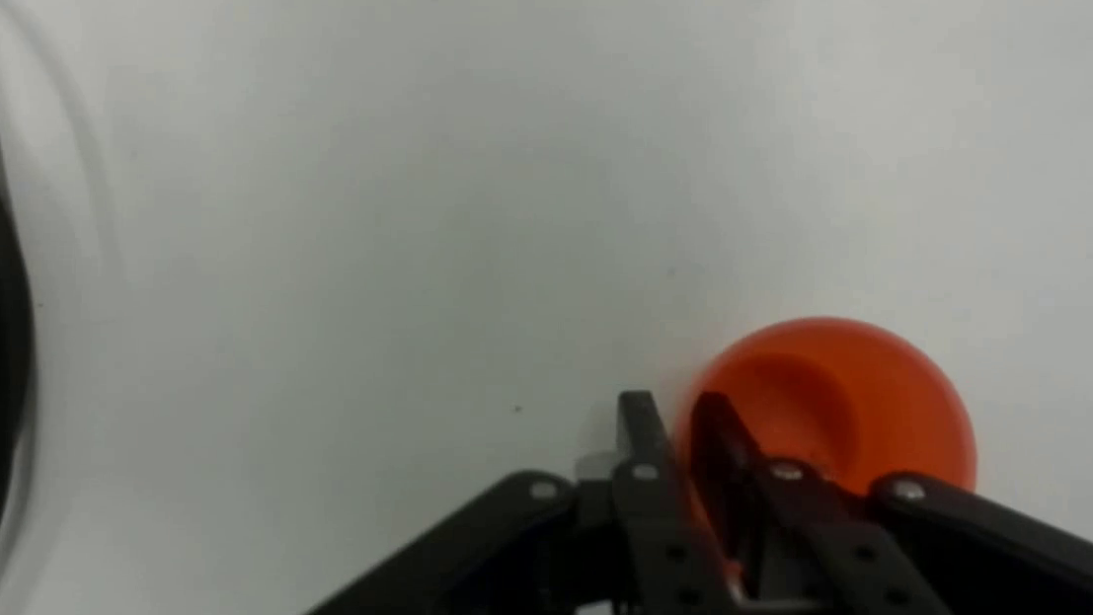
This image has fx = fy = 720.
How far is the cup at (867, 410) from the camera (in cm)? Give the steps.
True size ≈ 6.2 cm
Opposite edges: (729, 346), (977, 461)
Apparent size = √((977 - 729)² + (461 - 346)²) = 273 px
Distance = focal length · true size / apparent size = 720 · 6.2 / 273 = 16.4 cm
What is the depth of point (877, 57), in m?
0.171
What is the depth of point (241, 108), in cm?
18.5
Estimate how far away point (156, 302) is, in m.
0.192
